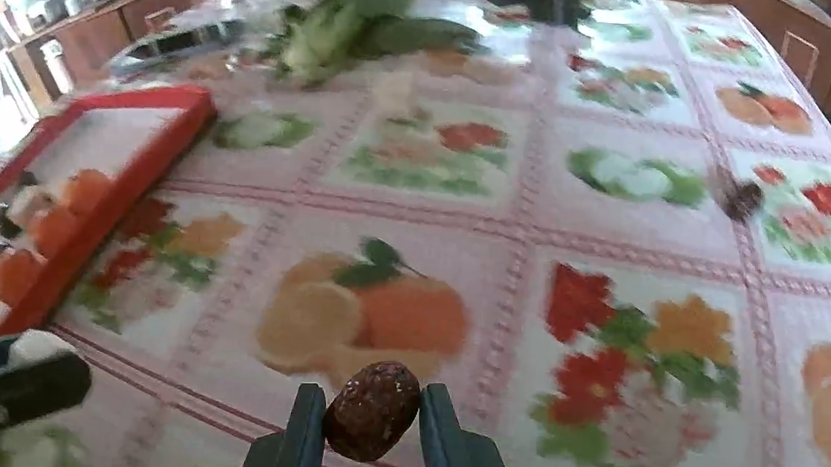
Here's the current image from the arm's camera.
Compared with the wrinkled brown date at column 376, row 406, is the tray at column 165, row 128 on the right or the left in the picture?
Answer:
left
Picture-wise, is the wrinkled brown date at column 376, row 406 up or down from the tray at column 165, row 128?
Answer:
down
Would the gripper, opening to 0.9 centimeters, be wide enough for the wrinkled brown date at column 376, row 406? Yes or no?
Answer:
no
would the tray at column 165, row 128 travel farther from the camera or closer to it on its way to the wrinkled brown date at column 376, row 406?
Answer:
closer
